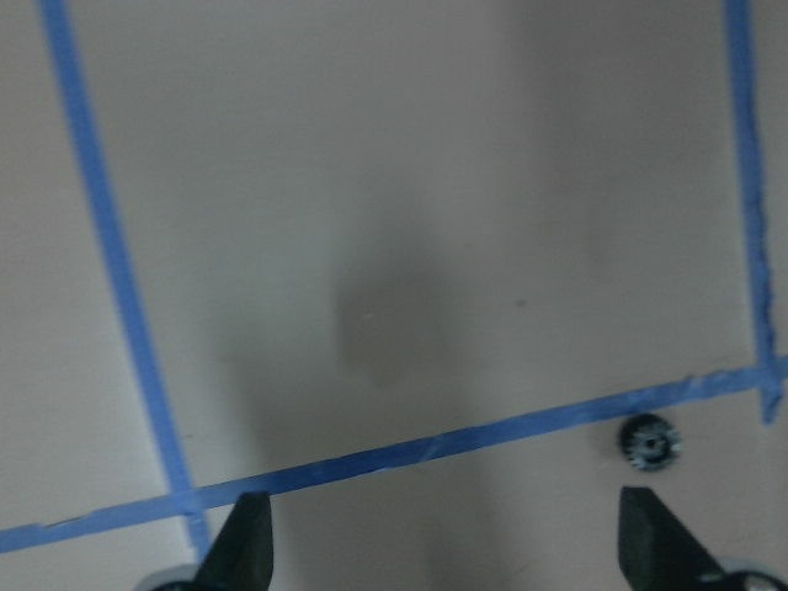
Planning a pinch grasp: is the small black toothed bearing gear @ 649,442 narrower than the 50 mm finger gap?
yes
